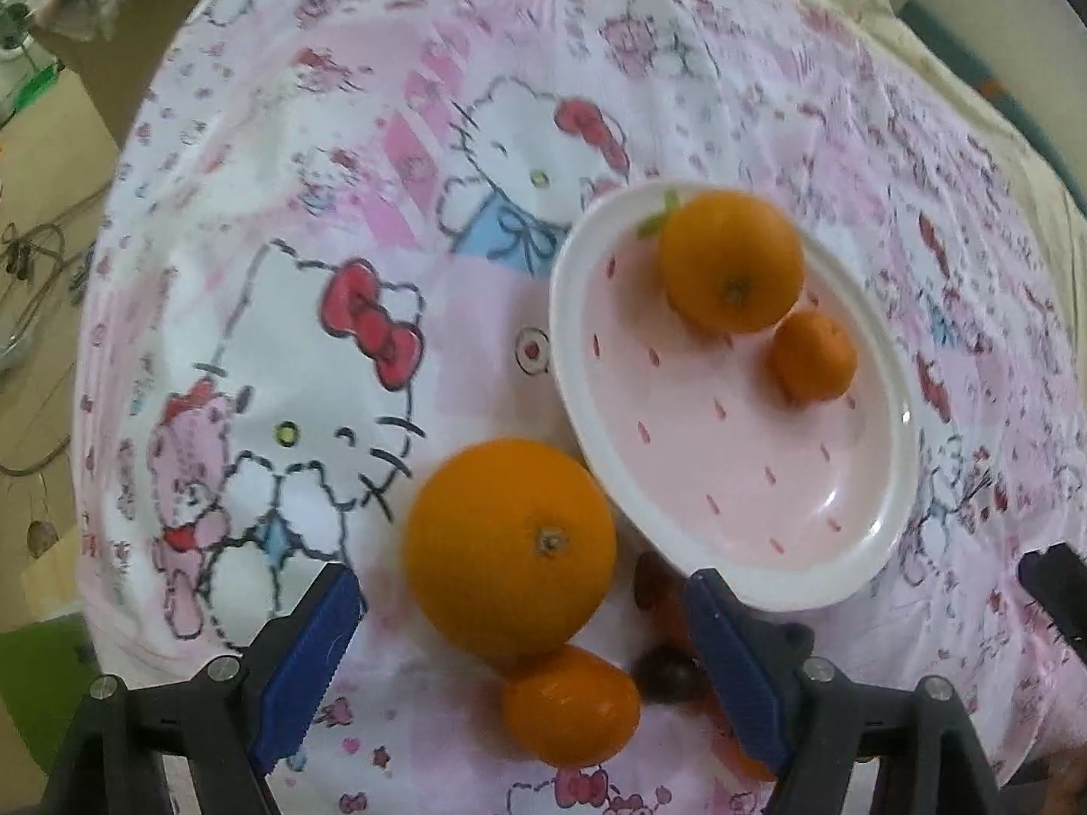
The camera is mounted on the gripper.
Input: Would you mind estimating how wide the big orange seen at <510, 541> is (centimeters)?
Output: 6.0 cm.
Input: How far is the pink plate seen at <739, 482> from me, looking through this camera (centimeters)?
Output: 18.0 cm.
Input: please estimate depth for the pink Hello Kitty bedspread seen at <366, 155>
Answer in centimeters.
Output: 15.9 cm.
